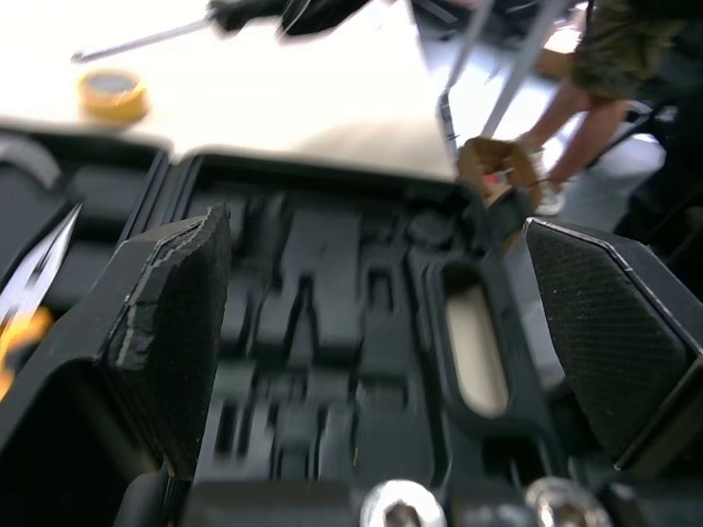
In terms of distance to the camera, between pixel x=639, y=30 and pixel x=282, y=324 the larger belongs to pixel x=639, y=30.
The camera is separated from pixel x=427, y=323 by 231 mm.
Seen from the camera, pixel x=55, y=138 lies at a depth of 246 mm.
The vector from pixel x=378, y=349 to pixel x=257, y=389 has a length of 64 mm.
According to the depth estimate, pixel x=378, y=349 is 223 mm from the camera.
